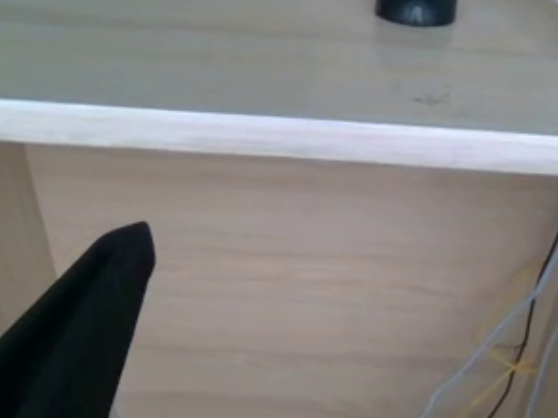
Does the gap between the lens and the point at <161, 90> exceed 40 cm? Yes or no? no
Is the point at <205, 369> located more distant from the camera compared to the point at <364, 46>? Yes or no? yes
What's the distance from my viewpoint to the point at <249, 279>, in cm? 91.2 cm or so.
What distance is the point at <142, 56> from the camera at, in cm? The depth is 32.0 cm.
